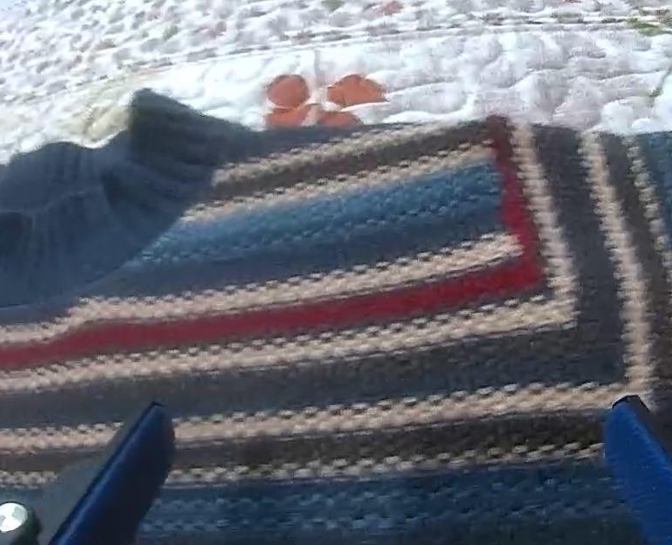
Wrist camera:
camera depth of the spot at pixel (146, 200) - 21 centimeters
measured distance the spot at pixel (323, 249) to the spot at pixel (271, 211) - 3 centimeters
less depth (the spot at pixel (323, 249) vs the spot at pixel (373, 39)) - the spot at pixel (323, 249)
